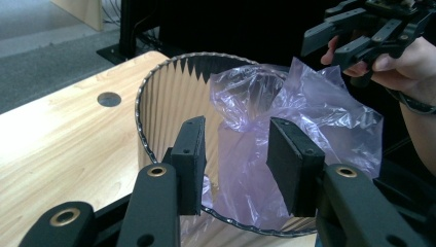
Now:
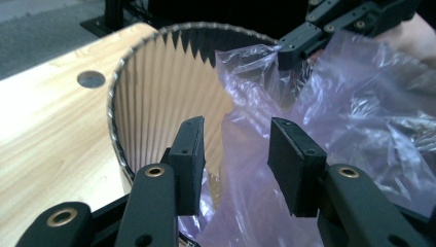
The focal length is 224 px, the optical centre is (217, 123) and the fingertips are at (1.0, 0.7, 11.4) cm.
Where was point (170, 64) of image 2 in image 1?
[178, 86]
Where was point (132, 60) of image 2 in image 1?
[150, 81]
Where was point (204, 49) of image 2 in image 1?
[205, 73]
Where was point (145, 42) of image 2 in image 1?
[160, 67]
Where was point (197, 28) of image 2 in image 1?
[200, 55]
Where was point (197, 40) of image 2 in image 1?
[200, 65]
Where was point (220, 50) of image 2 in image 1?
[214, 73]
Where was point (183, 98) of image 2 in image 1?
[187, 116]
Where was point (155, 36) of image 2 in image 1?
[168, 62]
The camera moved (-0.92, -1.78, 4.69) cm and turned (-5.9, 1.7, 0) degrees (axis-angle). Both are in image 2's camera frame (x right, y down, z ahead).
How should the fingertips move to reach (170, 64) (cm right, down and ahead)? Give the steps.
Same point in image 1: (178, 86)
Lens distortion: small
Without the rotation = (178, 86) rotated by (5.9, -1.7, 0) degrees = (170, 62)
Shift in y = 62 − 64 = -2 px, too small to triangulate
Estimated depth ≈ 19.3 cm
Right of the camera = (x − centre x) × depth / focal length = (170 − 217) × 19.3 / 224 = -4.0 cm
Down from the camera = (y − centre y) × depth / focal length = (64 − 123) × 19.3 / 224 = -5.1 cm
Offset = (right, down, depth) − fingertips = (-4.0, -5.1, 19.3) − (1.0, 0.7, 11.4) = (-5.0, -5.8, 7.9) cm
Between the fingers? no
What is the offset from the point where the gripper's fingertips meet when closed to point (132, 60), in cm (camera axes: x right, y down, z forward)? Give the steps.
Same point in image 1: (150, 81)
Lens distortion: small
Without the rotation = (150, 81) rotated by (5.9, -1.7, 0) degrees = (141, 56)
Shift in x = 141 − 132 = 9 px, too small to triangulate
Estimated depth ≈ 14.6 cm
Right of the camera = (x − centre x) × depth / focal length = (132 − 217) × 14.6 / 224 = -5.5 cm
Down from the camera = (y − centre y) × depth / focal length = (60 − 123) × 14.6 / 224 = -4.1 cm
Offset = (right, down, depth) − fingertips = (-5.5, -4.1, 14.6) − (1.0, 0.7, 11.4) = (-6.5, -4.8, 3.2) cm
Between the fingers? no
